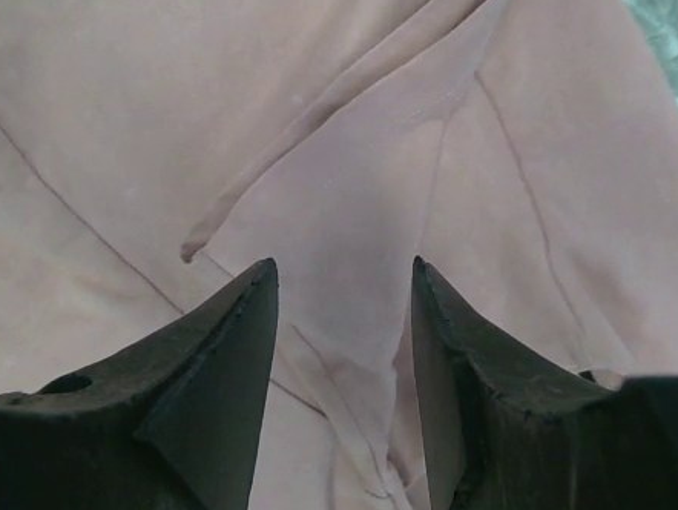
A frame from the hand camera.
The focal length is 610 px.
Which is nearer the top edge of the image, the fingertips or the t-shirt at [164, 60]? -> The t-shirt at [164, 60].
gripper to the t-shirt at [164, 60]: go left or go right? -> Left.
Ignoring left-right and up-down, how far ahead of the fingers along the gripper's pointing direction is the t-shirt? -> 2.4 inches.
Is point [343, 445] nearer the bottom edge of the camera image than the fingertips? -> Yes.
